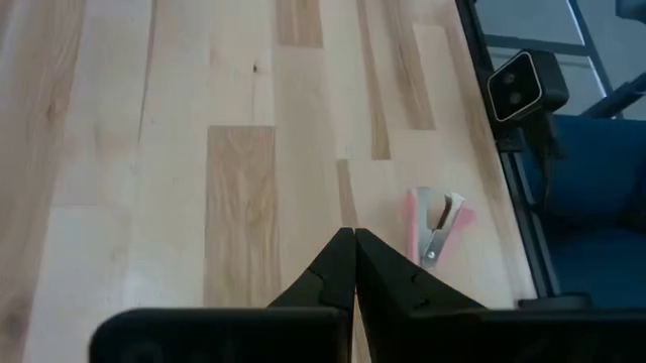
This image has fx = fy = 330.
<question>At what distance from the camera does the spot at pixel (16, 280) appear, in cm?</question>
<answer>17.5 centimetres, roughly.</answer>
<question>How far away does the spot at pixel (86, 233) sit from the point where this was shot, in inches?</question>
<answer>Approximately 7.5 inches.</answer>
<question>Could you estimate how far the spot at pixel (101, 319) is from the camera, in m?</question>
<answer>Maybe 0.177 metres.</answer>
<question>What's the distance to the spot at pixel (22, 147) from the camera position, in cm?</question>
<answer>Estimated at 19.7 centimetres.</answer>
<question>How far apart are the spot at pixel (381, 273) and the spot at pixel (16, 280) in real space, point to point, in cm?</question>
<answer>Best guess: 20.8 centimetres.</answer>
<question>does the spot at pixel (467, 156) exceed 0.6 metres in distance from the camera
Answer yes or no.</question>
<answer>No.</answer>
